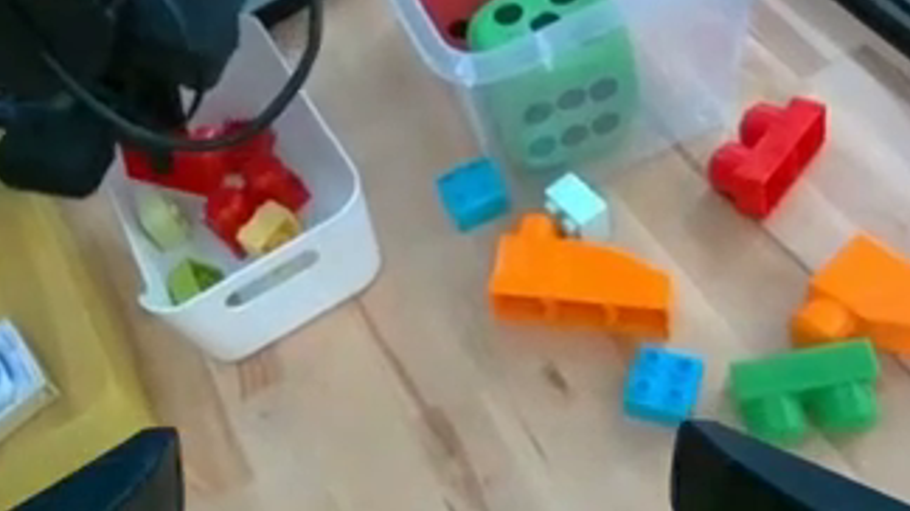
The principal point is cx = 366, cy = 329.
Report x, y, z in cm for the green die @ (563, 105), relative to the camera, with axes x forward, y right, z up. (46.1, 10.3, 10.8)
